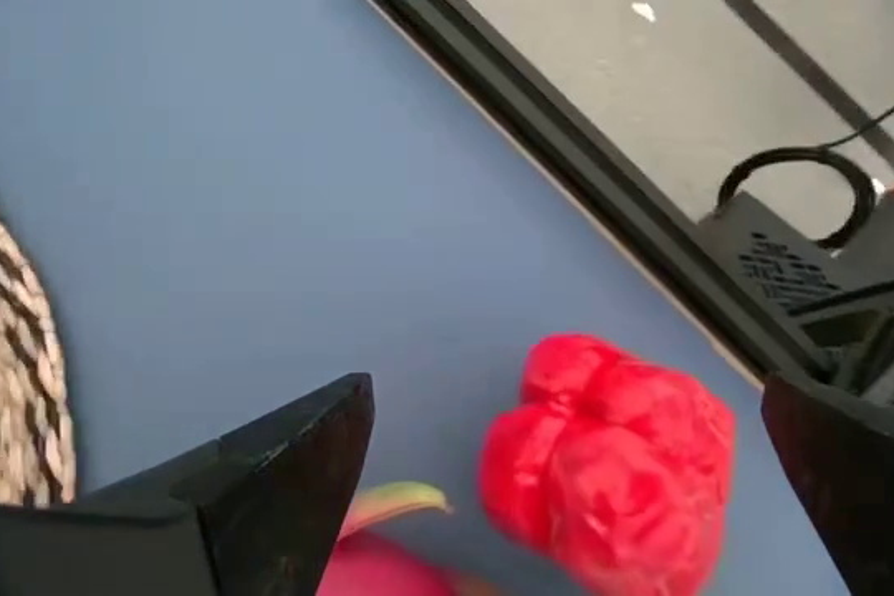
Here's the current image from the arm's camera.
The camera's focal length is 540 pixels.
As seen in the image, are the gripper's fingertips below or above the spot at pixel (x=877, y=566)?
Above.

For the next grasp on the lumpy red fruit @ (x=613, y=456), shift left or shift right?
Right.

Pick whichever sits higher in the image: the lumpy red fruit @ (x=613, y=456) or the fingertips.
The fingertips.

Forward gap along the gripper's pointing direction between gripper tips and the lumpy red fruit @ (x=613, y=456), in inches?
0.5in.

